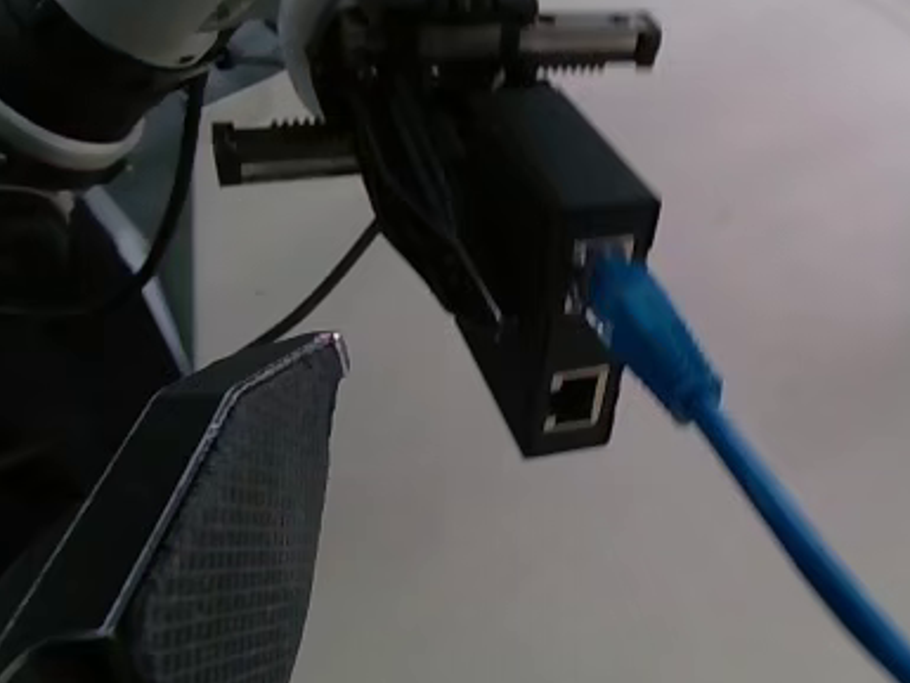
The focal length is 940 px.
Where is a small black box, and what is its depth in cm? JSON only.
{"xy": [556, 197], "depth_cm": 15.0}
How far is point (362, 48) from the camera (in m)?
0.189
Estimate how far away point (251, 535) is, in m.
0.075
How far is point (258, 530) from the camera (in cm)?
7.7
